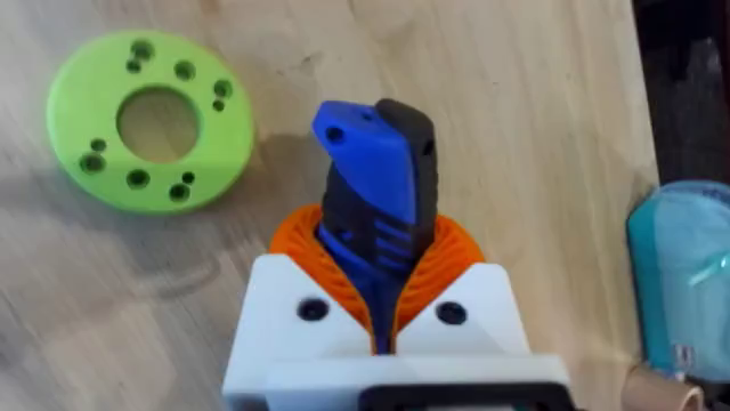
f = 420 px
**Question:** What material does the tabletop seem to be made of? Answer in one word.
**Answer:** Wood

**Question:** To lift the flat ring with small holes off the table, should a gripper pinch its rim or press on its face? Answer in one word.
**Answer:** Rim

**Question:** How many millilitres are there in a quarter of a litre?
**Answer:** 250 millilitres

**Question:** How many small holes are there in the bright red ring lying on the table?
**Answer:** The ring on the table is bright green, not red, and it has several small holes.

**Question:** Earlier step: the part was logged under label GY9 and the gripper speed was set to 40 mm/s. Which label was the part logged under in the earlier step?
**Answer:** Label GY9

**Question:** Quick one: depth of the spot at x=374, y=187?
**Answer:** 16.3 cm

